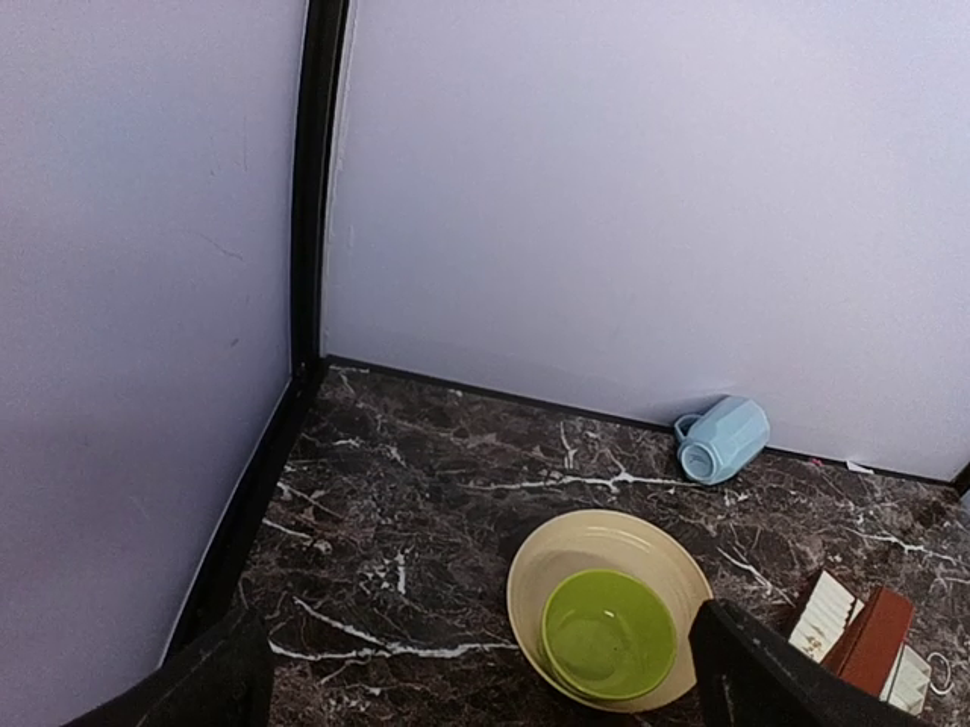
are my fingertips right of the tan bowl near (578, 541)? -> no
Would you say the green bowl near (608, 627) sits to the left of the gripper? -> no
